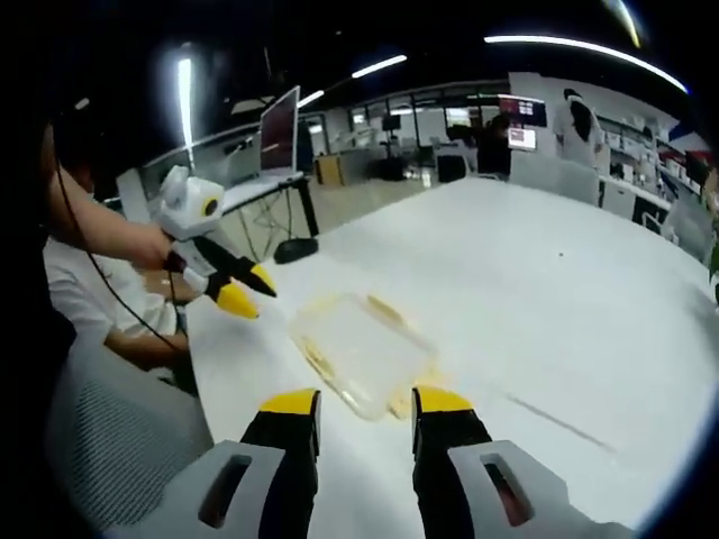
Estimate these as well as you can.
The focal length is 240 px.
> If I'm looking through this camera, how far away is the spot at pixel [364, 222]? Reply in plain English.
The camera depth at the spot at pixel [364, 222] is 60.3 centimetres.
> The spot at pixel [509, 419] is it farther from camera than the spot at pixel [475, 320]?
no
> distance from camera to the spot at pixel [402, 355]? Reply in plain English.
From where the picture was taken, the spot at pixel [402, 355] is about 24.5 centimetres away.
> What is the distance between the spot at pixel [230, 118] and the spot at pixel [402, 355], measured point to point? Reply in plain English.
The straight-line distance between the spot at pixel [230, 118] and the spot at pixel [402, 355] is 542.0 centimetres.
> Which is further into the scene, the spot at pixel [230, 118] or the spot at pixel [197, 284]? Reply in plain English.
When the spot at pixel [230, 118] and the spot at pixel [197, 284] are compared by camera distance, the farther is the spot at pixel [230, 118].
